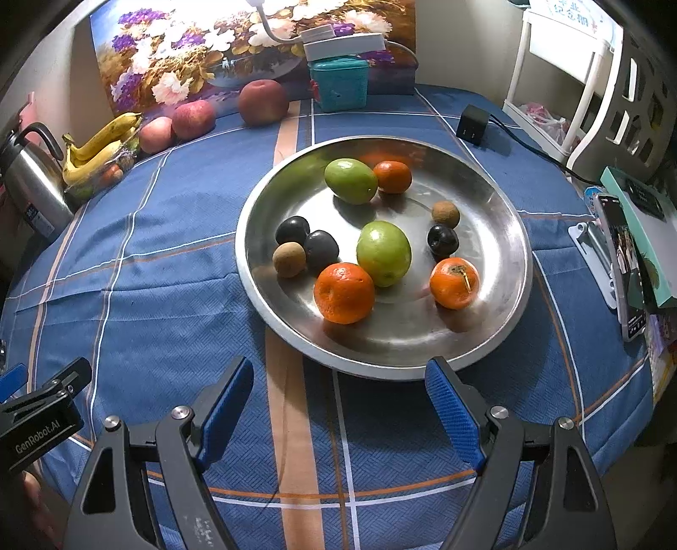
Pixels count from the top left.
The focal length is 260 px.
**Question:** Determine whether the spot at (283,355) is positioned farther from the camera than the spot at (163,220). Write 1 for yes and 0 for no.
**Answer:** 0

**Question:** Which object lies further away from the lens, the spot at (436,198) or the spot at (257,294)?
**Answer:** The spot at (436,198)

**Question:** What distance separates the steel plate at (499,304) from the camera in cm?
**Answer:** About 15.7cm

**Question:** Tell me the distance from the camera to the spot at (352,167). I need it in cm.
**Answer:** About 19.8cm

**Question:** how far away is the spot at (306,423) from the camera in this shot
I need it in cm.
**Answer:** About 14.6cm

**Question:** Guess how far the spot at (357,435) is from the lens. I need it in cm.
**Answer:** About 14.1cm

